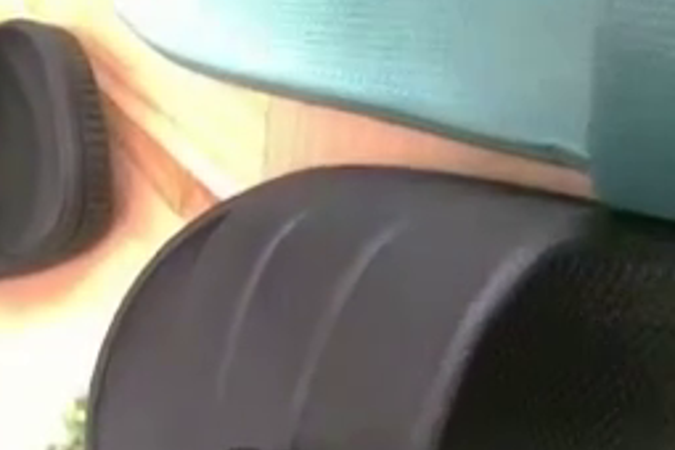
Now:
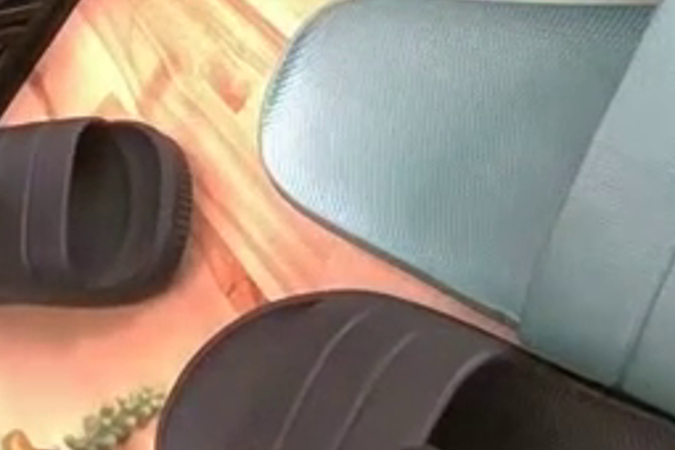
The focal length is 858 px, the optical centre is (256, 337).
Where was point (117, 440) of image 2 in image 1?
hidden
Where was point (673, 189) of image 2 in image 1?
out of view
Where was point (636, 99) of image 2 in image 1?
out of view
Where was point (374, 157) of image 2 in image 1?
out of view
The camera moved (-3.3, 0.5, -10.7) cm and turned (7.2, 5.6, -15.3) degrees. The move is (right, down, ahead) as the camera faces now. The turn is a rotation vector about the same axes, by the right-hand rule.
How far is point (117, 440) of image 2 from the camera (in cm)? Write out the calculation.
Same point in image 1: hidden, so can't triangulate
Depth by eye ≈ 41.6 cm
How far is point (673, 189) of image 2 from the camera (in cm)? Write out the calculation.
Same point in image 1: out of view, so can't triangulate
Depth by eye ≈ 17.3 cm
